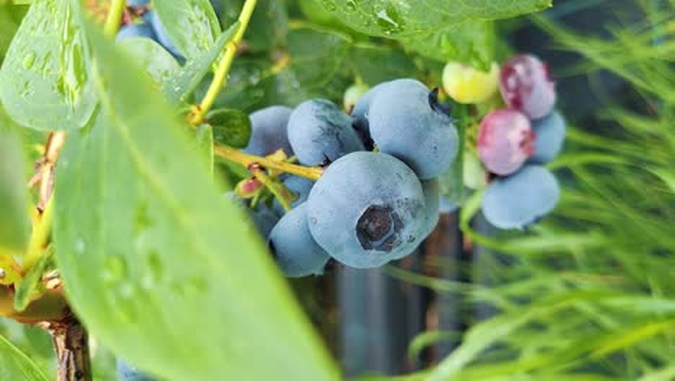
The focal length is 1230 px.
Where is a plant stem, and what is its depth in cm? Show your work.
Location: (267, 163)
Endpoints: (214, 150), (320, 175)
Size in pixels = √((320 − 214)² + (175 − 150)²) = 109 px
Actual size ≈ 1.5 cm
Distance = focal length × actual size / size in pixels = 1230 × 1.5 / 109 = 16.9 cm
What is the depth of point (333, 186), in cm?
15.2
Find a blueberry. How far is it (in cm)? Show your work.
Location: (367, 209)
Endpoints: (307, 215), (424, 204)
Size in pixels = √((424 − 307)² + (215 − 204)²) = 118 px
Actual size ≈ 1.5 cm
Distance = focal length × actual size / size in pixels = 1230 × 1.5 / 118 = 15.6 cm
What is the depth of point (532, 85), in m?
0.226
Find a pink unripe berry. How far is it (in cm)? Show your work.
Location: (505, 140)
Endpoints: (501, 175), (509, 108)
Size in pixels = √((509 − 501)² + (175 − 108)²) = 67 px
Actual size ≈ 1.2 cm
Distance = focal length × actual size / size in pixels = 1230 × 1.2 / 67 = 22.0 cm
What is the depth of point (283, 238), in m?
0.164
